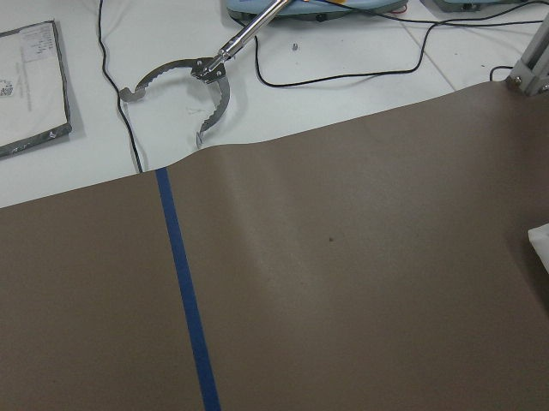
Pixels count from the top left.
the spot at (487,247) camera range - 32.1 centimeters.
line length the spot at (292,350) to the spot at (262,119) - 34.2 centimeters.
true distance the spot at (356,29) to the spot at (487,247) - 44.9 centimeters.
